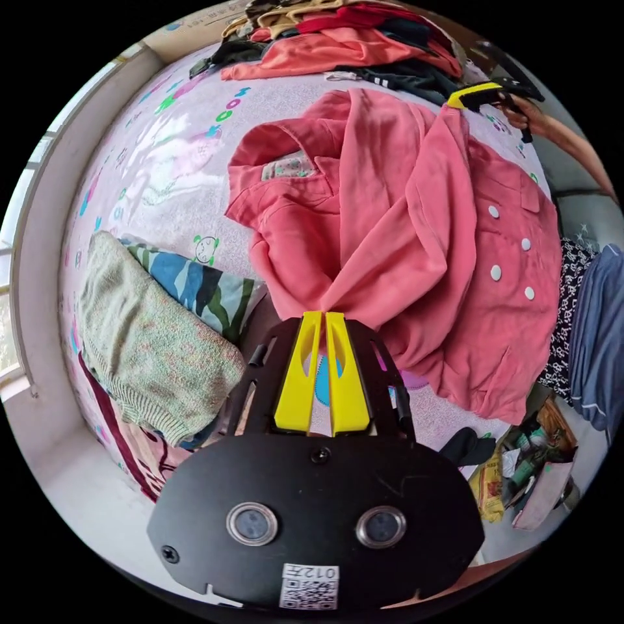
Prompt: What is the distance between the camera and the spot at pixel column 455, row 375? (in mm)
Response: 225 mm.

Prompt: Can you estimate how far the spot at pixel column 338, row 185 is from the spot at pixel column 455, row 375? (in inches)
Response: Around 12.8 in.

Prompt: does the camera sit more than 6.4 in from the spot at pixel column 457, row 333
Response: yes

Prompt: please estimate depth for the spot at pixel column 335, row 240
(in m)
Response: That's 0.214 m.

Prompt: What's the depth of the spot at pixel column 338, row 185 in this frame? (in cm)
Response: It's about 20.2 cm away.

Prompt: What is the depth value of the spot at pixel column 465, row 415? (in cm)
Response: Maybe 26.3 cm.

